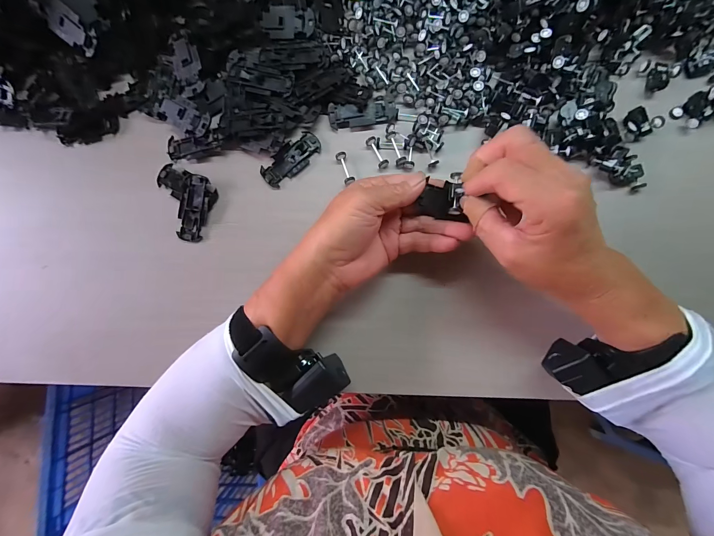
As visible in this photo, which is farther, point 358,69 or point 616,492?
point 616,492

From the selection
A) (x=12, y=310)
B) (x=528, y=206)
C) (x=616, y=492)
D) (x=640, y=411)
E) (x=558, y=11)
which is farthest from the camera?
(x=616, y=492)

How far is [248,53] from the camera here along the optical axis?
1.031 ft

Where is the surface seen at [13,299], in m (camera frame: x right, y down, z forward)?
(-0.431, 0.039, 0.393)

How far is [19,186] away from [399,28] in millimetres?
461

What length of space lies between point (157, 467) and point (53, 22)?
40.9 cm

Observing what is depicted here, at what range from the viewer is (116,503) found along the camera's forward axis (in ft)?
0.673

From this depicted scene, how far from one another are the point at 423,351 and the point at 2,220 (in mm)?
509

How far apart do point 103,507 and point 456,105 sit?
1.373ft

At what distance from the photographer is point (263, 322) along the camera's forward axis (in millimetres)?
240

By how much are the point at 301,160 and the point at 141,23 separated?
0.676 feet

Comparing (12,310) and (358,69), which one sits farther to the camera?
(12,310)

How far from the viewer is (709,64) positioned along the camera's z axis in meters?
0.290

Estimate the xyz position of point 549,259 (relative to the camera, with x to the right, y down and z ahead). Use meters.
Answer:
(0.122, -0.006, 0.199)

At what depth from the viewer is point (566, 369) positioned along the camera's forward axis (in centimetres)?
24.0

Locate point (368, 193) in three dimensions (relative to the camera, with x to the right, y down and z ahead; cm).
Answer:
(0.8, -5.5, 23.0)

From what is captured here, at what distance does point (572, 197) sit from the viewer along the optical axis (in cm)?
17.4

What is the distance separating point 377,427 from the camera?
0.342m

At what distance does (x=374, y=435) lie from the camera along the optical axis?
33.4 centimetres

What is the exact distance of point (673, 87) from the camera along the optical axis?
0.298 meters

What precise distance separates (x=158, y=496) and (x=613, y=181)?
1.469 ft

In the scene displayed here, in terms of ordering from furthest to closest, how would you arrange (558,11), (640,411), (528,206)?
(558,11) → (640,411) → (528,206)

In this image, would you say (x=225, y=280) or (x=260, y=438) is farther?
(x=260, y=438)
